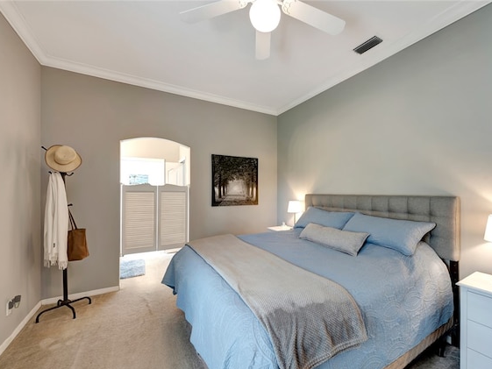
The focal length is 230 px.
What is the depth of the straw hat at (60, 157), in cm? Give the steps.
Edges: (44, 159), (81, 159)
True size ≈ 38.5 cm
Size in the image = 81 − 44 = 37 px
Distance from the camera = focal length × true size / size in the image = 230 × 38.5 / 37 = 239.3 cm
